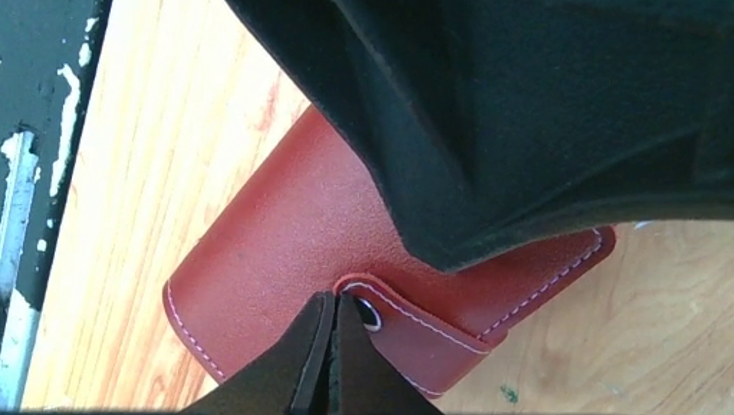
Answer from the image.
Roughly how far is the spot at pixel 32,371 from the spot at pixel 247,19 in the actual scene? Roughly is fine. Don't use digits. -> Twenty centimetres
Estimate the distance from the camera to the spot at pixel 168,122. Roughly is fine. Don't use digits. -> Nineteen centimetres
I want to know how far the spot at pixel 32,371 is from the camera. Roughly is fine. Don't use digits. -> Twenty-three centimetres
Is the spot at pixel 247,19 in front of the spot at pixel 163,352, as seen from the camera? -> Yes
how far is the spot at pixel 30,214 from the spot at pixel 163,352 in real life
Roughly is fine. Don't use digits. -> Seven centimetres
